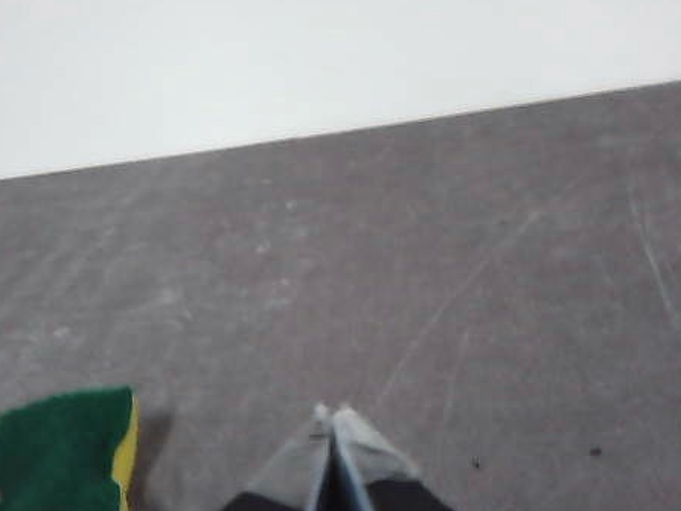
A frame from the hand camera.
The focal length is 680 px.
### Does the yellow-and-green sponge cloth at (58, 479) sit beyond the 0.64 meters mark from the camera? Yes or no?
no

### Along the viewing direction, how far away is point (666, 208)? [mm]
501 millimeters

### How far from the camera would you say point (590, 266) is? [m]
0.446 meters

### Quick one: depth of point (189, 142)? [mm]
809 millimeters

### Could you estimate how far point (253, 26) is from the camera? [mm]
752 millimeters

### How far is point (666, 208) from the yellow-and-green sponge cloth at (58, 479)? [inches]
17.0 inches

